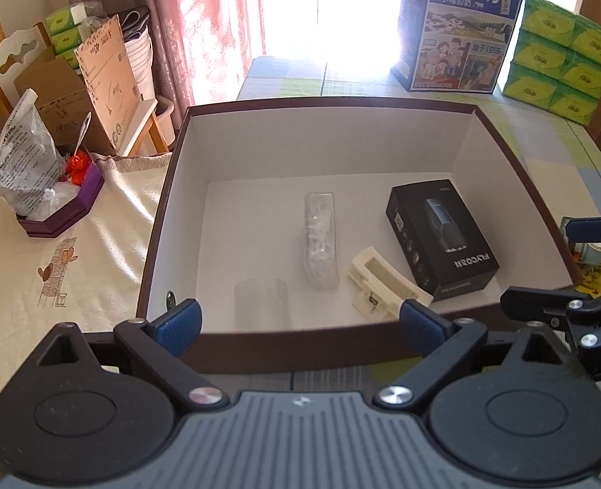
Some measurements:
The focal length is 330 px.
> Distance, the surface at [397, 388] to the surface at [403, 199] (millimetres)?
around 290 millimetres
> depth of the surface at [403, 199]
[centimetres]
around 32.9 centimetres
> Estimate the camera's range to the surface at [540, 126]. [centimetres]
around 49.9 centimetres
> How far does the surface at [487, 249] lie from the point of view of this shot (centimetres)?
around 29.3 centimetres
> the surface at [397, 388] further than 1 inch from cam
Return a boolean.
true
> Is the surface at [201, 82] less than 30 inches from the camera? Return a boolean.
false
